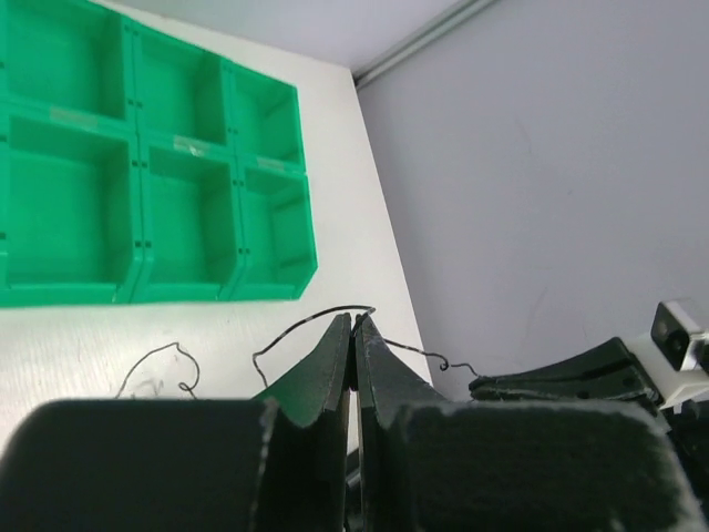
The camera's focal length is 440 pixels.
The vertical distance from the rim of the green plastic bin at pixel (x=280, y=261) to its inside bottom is 8 cm.
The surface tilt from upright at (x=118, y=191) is 3°.
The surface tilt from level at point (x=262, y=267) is 1°.
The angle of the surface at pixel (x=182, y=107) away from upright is 87°.
